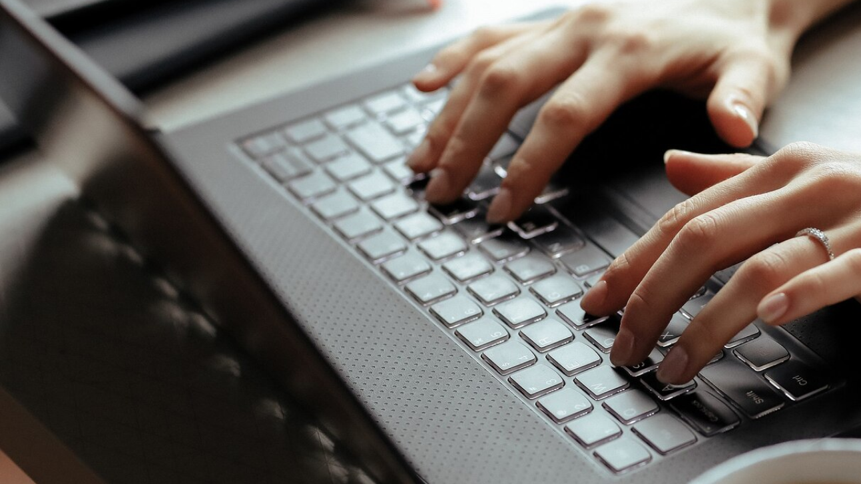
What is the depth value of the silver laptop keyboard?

About 644 millimetres from the camera.

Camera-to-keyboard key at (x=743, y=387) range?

About 570 millimetres from the camera.

